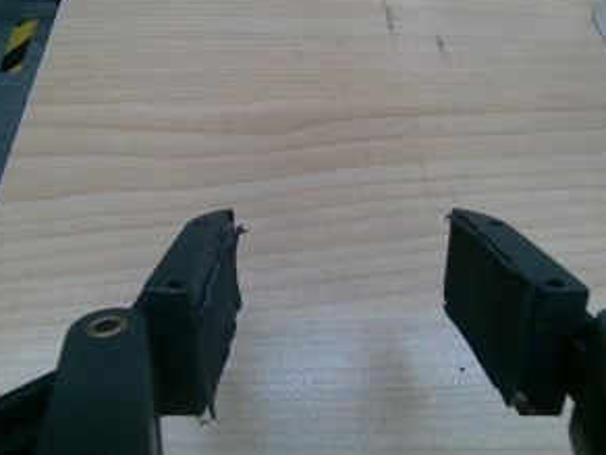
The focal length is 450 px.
Operator: Tell me how far into the scene point [484, 117] sits, measured from the camera.
[1] 18.0 centimetres [2] 10.0 centimetres [3] 32.4 centimetres
Robot: 1
Operator: Tell me how far into the scene point [328, 156] sits, measured from the camera.
[1] 16.7 centimetres [2] 32.5 centimetres
Robot: 1
Operator: Tell me how far into the scene point [362, 422] sits, measured from the camera.
[1] 23.4 centimetres [2] 12.3 centimetres [3] 6.4 centimetres
Robot: 2
Operator: Tell me how far into the scene point [441, 25] sits, measured from the camera.
[1] 20.7 centimetres [2] 44.3 centimetres
Robot: 1
Operator: Tell me how far into the scene point [1, 84] sits, measured from the camera.
[1] 91.1 centimetres [2] 172.7 centimetres [3] 48.0 centimetres
Robot: 1
